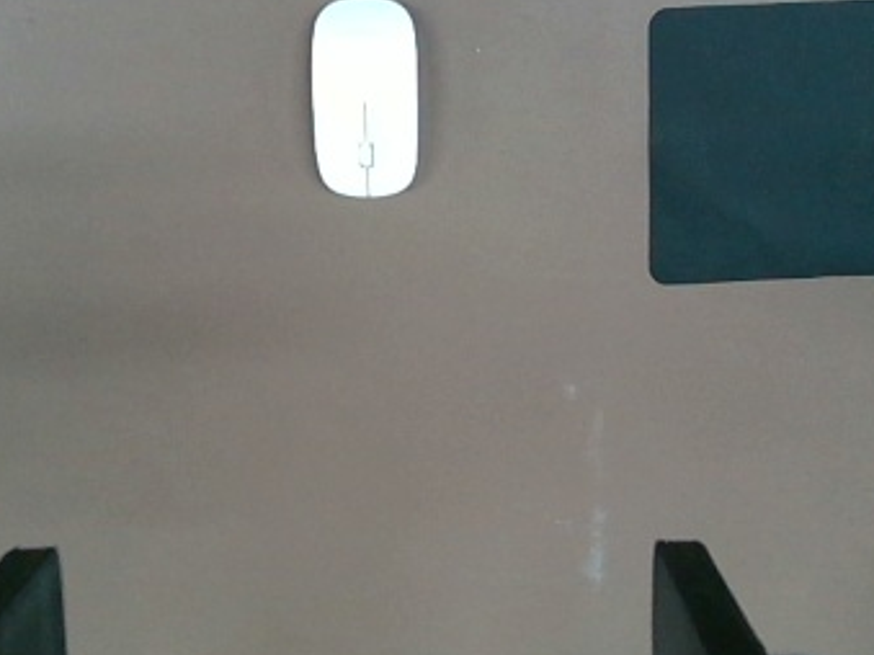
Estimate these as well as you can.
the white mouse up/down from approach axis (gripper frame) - Up: 9.4 cm.
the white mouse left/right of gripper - Left.
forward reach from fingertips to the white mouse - 39.8 cm.
